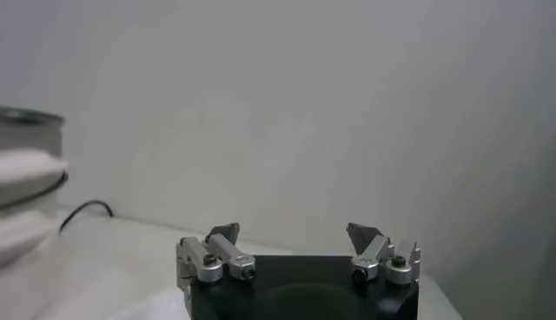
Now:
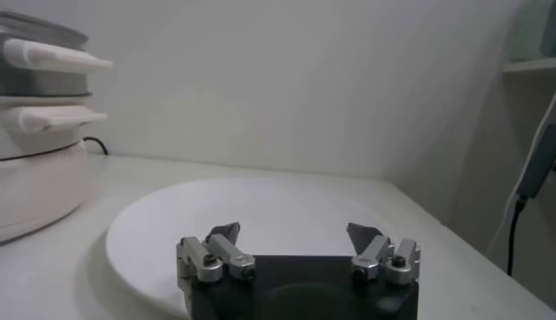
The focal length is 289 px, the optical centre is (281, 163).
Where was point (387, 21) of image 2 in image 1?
[436, 82]
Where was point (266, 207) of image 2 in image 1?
out of view
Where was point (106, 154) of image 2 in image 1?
[111, 216]
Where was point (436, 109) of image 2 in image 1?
[502, 188]
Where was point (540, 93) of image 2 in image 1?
out of view
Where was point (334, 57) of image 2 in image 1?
[368, 123]
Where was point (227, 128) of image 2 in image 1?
[239, 197]
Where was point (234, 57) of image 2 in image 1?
[251, 121]
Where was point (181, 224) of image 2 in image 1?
out of view
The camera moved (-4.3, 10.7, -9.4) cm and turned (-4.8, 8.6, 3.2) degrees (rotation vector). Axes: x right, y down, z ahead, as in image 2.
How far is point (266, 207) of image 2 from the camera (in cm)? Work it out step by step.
Same point in image 1: out of view, so can't triangulate
Depth by eye: about 42.3 cm
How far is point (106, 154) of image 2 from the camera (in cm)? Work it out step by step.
Same point in image 1: (111, 216)
Lens distortion: small
Without the rotation = (111, 216) rotated by (4.8, -8.6, -3.2) degrees = (53, 207)
Disparity in x = 53 - 106 = -53 px
Pixels from centre = 53 - 281 = -228 px
Depth = (focal length * move right - pixels from centre * move ahead) / disparity = (289 * (-4.3) - (-228) * (-9.4)) / (-53) = (-1242.7 - 2143.2) / (-53) = -3385.9 / (-53) = 63.9 cm
